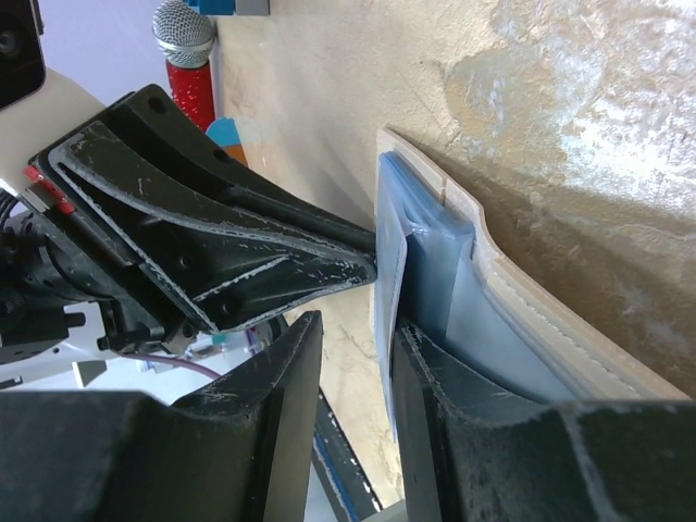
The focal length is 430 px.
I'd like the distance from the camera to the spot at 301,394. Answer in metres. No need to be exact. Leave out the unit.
0.10
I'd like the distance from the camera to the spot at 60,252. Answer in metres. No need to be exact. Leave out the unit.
0.19
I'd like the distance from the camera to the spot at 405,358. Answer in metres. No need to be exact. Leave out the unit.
0.10
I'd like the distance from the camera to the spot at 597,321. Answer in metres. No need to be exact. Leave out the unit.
0.10
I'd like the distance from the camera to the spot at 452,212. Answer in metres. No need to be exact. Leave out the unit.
0.13
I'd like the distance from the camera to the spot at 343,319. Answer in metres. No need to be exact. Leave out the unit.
0.26
